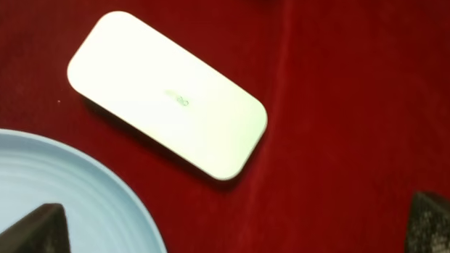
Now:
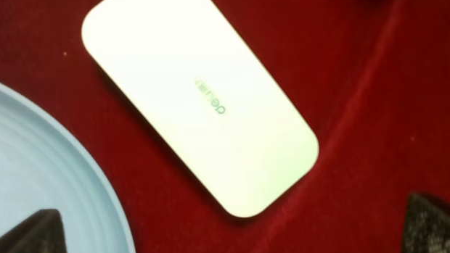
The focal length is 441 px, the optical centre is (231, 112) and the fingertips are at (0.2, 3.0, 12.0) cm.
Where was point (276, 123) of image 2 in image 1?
[228, 101]
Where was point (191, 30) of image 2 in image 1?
[147, 54]
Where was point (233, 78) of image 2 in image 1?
[188, 79]
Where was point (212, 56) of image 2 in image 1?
[168, 68]
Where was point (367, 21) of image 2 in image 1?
[270, 11]
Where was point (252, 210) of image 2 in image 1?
[231, 169]
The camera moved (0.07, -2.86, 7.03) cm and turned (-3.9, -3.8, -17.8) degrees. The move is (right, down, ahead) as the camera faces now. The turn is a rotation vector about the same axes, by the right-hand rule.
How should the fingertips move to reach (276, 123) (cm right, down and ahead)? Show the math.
Match in image 1: (228, 101)
Lens distortion: small
Corrected for the turn = (228, 101) rotated by (3.9, 3.8, 17.8) degrees = (265, 75)
Disparity in y = 75 − 123 = -48 px
Pixels from centre = 75 − 112 = -37 px
Depth = (focal length × move down − pixels from centre × move ahead) ÷ disparity = (441 × (-2.86) − (-37) × 7.03) ÷ (-48) = (-1261.26 − (-260.11)) ÷ (-48) = -1001.15 ÷ (-48) = 20.9 cm
Right of the camera = (x − centre x) × depth ÷ focal length = (276 − 231) × 20.9 ÷ 441 = 2.1 cm
Down from the camera = (y − centre y) × depth ÷ focal length = (123 − 112) × 20.9 ÷ 441 = 0.5 cm
Offset = (right, down, depth) − fingertips = (2.1, 0.5, 20.9) − (0.2, 3.0, 12.0) = (1.9, -2.5, 8.9) cm
Would the fingertips close on that exact spot? no
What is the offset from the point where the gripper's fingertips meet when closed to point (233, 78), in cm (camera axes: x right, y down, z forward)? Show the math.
Match in image 1: (188, 79)
Lens distortion: small
Corrected for the turn = (188, 79) rotated by (3.9, 3.8, 17.8) degrees = (234, 42)
Disparity in y = 42 − 78 = -36 px
Pixels from centre = 42 − 112 = -70 px
Depth = (focal length × move down − pixels from centre × move ahead) ÷ disparity = (441 × (-2.86) − (-70) × 7.03) ÷ (-36) = (-1261.26 − (-492.1)) ÷ (-36) = -769.16 ÷ (-36) = 21.4 cm
Right of the camera = (x − centre x) × depth ÷ focal length = (233 − 231) × 21.4 ÷ 441 = 0.1 cm
Down from the camera = (y − centre y) × depth ÷ focal length = (78 − 112) × 21.4 ÷ 441 = -1.6 cm
Offset = (right, down, depth) − fingertips = (0.1, -1.6, 21.4) − (0.2, 3.0, 12.0) = (-0.1, -4.6, 9.4) cm
Would the fingertips close on that exact spot? no
